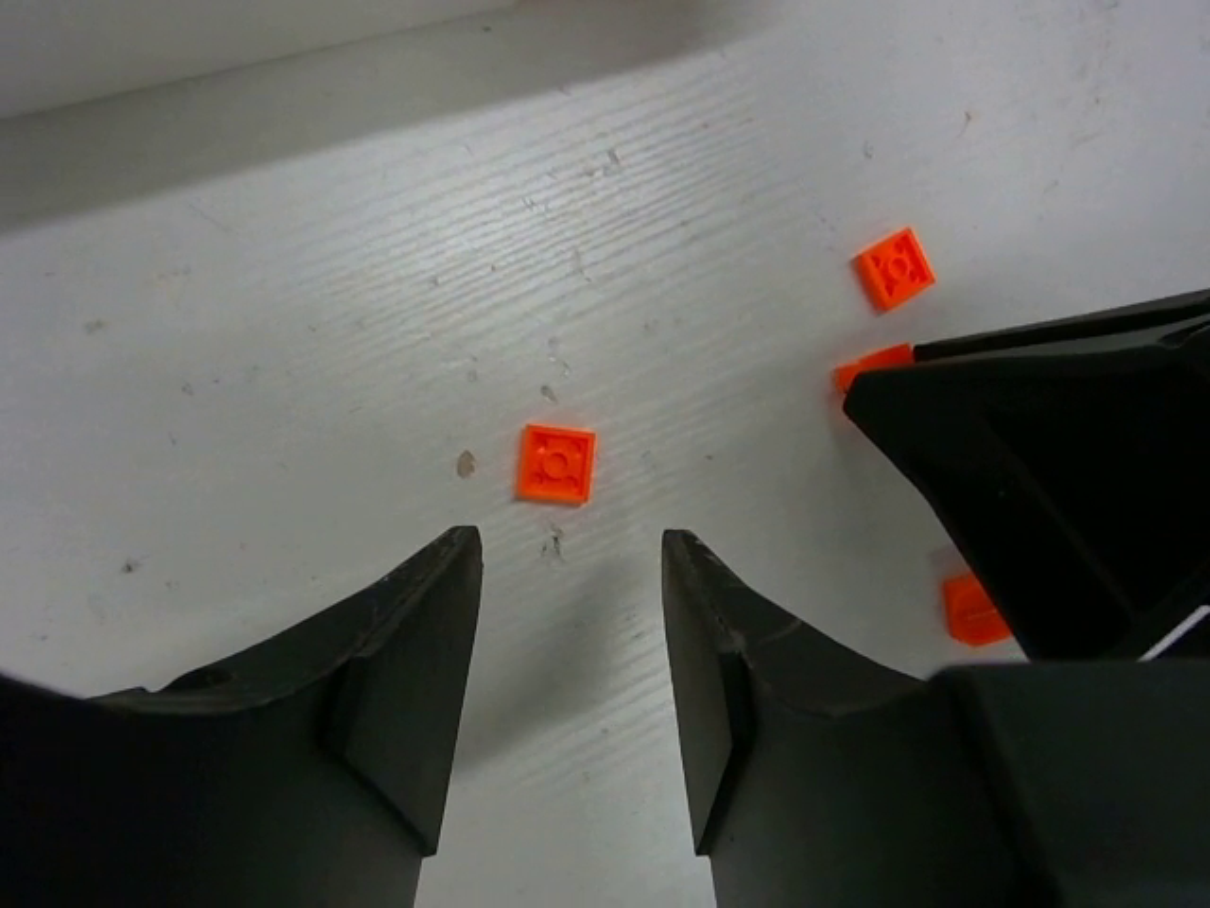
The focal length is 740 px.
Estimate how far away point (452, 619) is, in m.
0.120
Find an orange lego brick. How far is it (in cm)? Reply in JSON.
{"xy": [556, 454], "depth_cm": 16.9}
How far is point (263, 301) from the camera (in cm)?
15.4
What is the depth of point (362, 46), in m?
0.158
